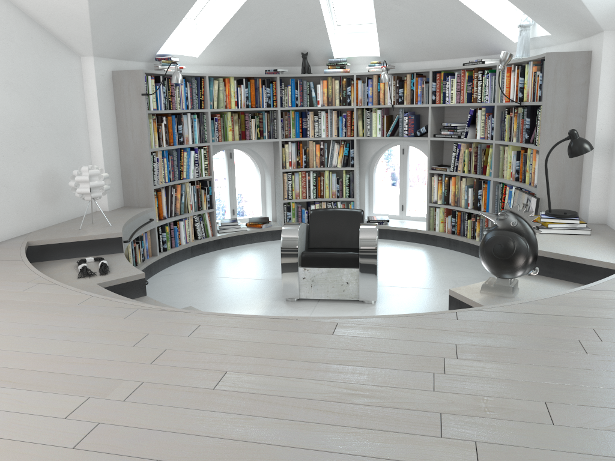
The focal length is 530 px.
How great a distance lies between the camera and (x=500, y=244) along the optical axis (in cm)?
309

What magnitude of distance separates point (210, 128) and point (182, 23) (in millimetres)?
1166

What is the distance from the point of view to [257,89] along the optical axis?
639 centimetres

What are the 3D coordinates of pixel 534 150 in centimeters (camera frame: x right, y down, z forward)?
(205, -58, 482)

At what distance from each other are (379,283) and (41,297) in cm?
306

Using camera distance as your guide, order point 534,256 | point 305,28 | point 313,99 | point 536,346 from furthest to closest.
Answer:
point 313,99 → point 305,28 → point 534,256 → point 536,346

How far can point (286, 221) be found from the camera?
6.82m

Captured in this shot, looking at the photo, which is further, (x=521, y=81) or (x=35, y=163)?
(x=521, y=81)

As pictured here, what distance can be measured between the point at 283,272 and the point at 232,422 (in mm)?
2903

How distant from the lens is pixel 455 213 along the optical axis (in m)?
6.12

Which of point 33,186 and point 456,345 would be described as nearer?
point 456,345

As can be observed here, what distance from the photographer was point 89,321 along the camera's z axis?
251cm

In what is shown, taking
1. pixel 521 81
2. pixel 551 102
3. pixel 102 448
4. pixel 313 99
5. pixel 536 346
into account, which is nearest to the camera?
pixel 102 448

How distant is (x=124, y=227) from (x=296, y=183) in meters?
2.63

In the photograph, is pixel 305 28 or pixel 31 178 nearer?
pixel 31 178

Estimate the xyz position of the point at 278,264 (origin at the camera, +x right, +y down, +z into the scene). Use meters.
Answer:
(-0.31, 0.54, 5.75)

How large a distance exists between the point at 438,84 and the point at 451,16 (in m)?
0.79

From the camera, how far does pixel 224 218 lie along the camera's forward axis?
82.7ft

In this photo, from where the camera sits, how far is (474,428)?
1.62 m

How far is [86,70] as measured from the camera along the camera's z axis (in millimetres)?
5008

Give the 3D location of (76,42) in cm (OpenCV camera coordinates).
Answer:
(-205, -153, 472)

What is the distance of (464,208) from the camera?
5.95 m

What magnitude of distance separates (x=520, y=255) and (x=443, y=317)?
0.87 m
